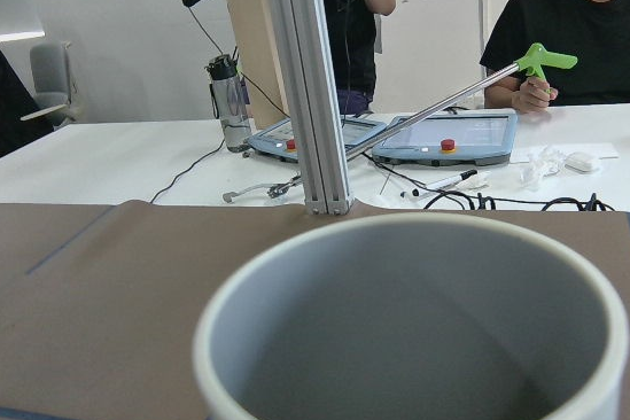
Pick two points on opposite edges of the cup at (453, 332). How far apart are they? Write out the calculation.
Real size: about 9.2 cm
Edge pixels: (196, 332), (628, 332)
Apparent size = 628 - 196 = 432 px
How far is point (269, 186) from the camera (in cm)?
111.7
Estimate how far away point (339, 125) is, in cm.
71.5
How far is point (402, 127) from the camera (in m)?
1.097
